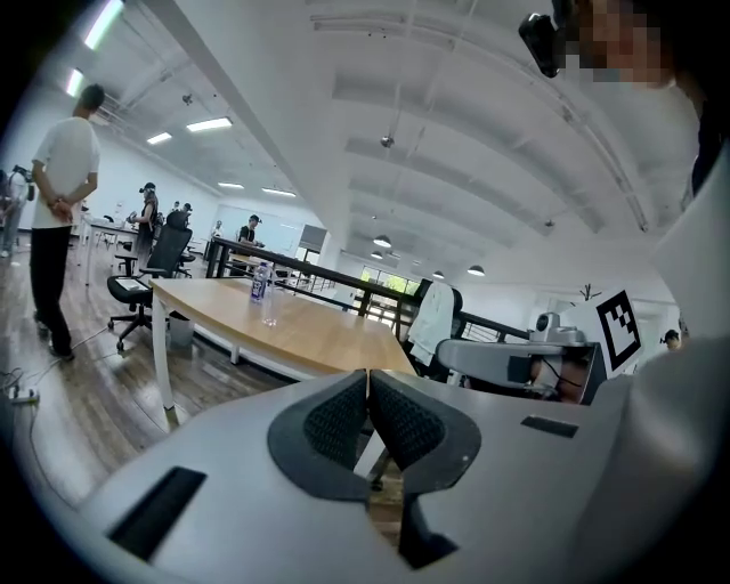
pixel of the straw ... no straw in view
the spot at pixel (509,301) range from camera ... 485 cm
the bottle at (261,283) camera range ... 79 cm
